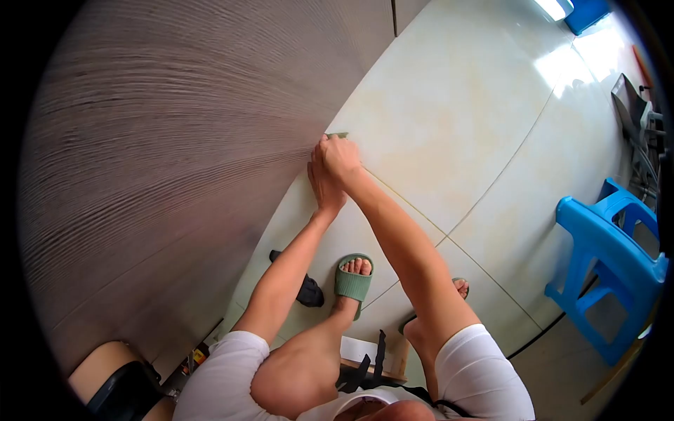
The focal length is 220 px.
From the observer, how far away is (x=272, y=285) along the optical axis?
0.322m

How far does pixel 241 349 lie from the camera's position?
18.8 cm

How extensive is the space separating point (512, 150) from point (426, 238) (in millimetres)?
366

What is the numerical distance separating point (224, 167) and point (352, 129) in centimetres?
35.5

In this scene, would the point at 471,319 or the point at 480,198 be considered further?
the point at 480,198

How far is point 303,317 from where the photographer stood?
64.0cm

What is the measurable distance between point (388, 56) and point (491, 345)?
1.855ft

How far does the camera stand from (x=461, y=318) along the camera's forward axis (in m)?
0.193

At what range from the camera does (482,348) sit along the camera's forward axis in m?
0.158

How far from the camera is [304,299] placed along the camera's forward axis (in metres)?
0.626

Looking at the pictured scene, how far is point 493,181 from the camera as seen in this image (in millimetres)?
434

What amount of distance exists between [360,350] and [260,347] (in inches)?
18.46

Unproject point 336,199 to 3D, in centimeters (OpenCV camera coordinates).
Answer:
(-2.0, -1.0, 45.9)

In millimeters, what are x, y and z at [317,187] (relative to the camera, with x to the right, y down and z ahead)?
(-64, -38, 481)

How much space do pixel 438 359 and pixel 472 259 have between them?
0.407 m

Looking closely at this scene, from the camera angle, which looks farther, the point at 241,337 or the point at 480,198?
the point at 480,198

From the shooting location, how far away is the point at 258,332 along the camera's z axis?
9.77 inches

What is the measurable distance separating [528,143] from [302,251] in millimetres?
590

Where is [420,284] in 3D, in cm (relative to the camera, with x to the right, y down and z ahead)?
(9.7, 10.5, 25.5)

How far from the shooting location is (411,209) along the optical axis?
0.504 meters
